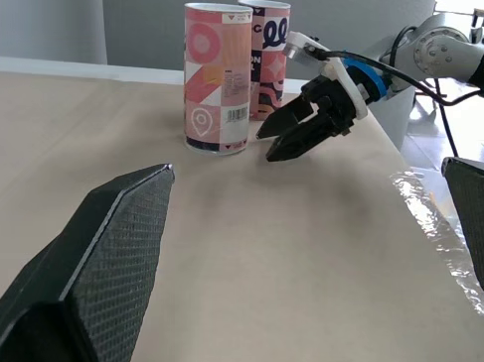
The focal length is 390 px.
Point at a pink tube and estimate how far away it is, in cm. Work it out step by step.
Pixel: (217, 78)
Edges: (183, 78), (249, 79)
Apparent span = √((249 − 183)² + (79 − 78)²) = 66 px
True span ≈ 6.7 cm
Depth = focal length × true span ÷ apparent span = 390 × 6.7 ÷ 66 = 39.6 cm
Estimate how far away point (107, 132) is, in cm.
43.3
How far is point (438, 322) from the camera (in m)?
0.238
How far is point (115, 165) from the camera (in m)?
0.370
